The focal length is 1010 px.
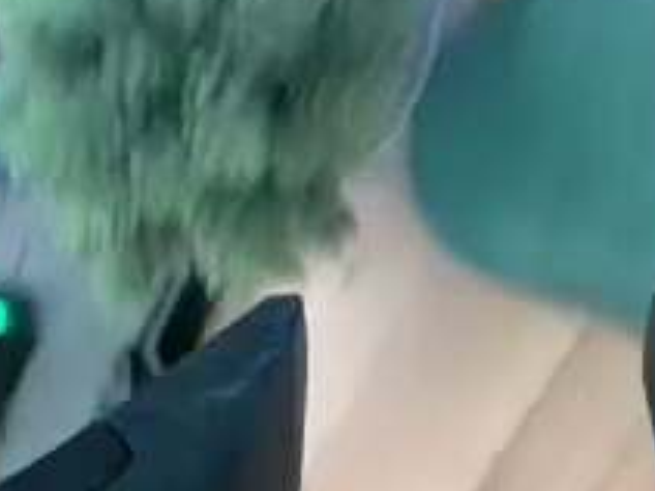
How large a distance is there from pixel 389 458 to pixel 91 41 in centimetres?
14.9

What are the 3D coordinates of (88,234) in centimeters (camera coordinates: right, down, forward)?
(-6.1, -0.3, 26.1)

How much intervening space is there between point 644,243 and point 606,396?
0.205 feet

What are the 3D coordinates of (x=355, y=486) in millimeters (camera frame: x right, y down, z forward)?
(9, 73, 314)

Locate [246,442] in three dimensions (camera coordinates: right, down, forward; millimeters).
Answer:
(-6, 16, 82)

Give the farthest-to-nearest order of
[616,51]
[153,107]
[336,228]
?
1. [336,228]
2. [153,107]
3. [616,51]

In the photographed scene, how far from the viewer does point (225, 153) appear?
0.244 m

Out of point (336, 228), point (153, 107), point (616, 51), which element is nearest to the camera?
point (616, 51)

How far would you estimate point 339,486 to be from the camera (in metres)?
0.320

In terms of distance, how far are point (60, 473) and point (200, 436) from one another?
11 mm

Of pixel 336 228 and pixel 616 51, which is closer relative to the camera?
pixel 616 51

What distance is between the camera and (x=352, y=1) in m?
0.242

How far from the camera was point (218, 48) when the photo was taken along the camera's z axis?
0.772 ft

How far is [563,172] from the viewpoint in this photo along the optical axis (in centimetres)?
21.4

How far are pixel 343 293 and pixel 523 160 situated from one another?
124 millimetres

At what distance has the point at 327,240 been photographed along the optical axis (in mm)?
278

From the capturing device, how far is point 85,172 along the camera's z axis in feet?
0.812

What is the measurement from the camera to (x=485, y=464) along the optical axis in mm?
266

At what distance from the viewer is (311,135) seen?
0.834ft

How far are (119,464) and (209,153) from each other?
0.584ft

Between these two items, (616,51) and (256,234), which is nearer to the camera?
(616,51)

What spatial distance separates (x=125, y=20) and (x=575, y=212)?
0.358 ft
